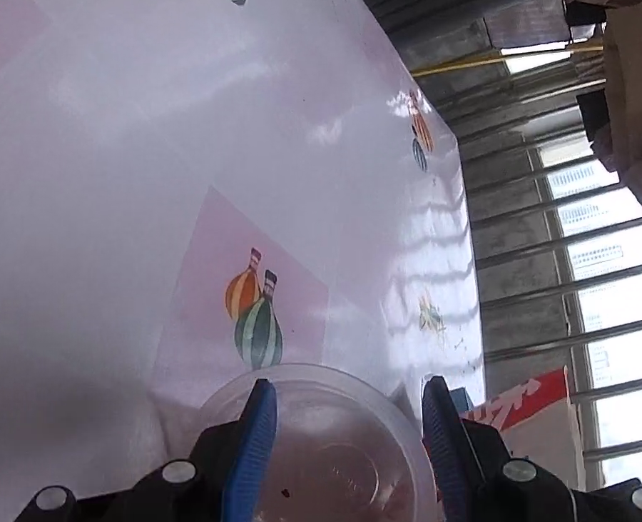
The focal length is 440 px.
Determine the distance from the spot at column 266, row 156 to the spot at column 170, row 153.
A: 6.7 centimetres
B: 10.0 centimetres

A

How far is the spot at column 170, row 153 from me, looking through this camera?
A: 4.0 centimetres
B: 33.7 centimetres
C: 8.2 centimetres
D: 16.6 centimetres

D

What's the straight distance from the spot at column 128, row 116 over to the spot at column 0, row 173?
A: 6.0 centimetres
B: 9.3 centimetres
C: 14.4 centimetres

A

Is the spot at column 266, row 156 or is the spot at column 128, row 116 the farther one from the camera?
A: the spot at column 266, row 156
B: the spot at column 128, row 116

A

